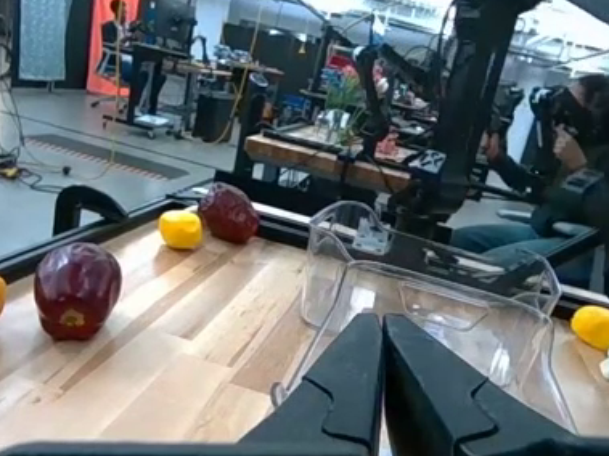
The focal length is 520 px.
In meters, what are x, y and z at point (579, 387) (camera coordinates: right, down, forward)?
(0.291, 0.169, 0.524)

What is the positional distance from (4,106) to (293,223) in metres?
4.020

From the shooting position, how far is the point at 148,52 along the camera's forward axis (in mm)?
4902

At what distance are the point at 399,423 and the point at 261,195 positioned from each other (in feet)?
5.653

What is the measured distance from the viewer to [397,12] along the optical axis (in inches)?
164.01

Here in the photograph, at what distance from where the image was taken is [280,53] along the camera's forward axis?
4683 millimetres

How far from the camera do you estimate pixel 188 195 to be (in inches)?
33.47

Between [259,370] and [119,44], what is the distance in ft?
16.376

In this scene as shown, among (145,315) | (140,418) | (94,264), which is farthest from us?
(145,315)

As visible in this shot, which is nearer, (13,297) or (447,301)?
(13,297)

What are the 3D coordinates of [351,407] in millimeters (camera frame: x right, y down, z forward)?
(6, 23, 65)

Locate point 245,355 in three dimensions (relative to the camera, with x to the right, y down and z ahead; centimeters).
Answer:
(-5.2, 11.4, 46.3)

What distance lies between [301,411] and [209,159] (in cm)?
510.0

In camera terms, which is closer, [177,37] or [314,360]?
[314,360]

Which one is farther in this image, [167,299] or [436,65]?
[436,65]

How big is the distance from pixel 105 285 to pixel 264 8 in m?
4.653

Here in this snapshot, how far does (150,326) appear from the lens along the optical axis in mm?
477

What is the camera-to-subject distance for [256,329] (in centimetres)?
51.3

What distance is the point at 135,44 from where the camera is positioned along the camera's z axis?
481.6 centimetres

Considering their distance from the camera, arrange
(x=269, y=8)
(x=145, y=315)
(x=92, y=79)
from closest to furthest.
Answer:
(x=145, y=315) < (x=269, y=8) < (x=92, y=79)

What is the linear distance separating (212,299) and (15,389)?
0.728ft

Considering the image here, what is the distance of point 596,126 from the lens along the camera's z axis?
0.580 m

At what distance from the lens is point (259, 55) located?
475.1 cm
